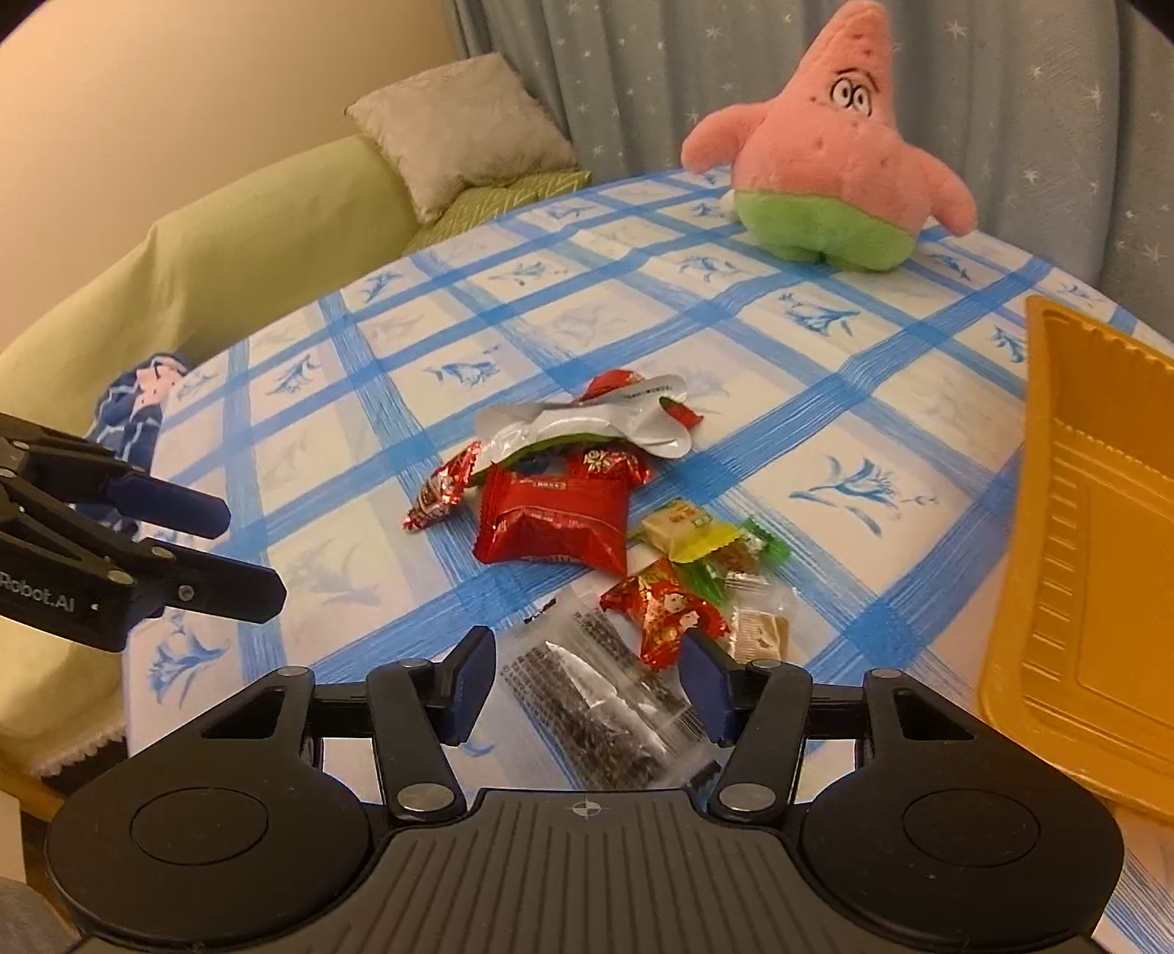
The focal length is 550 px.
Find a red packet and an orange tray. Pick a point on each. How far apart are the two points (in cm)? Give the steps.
Red packet: pixel (532, 518), depth ≈ 22.1 cm
Orange tray: pixel (1041, 674), depth ≈ 15.5 cm
Gap across the image ≈ 21.2 cm
Depth gap = 22.1 − 15.5 = 6.6 cm
Total distance = √(gap across the image² + depth gap²) = √(21.2² + 6.6²) = 22.2 cm
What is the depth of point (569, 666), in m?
0.18
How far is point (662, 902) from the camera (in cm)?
4.2
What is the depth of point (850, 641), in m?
0.19
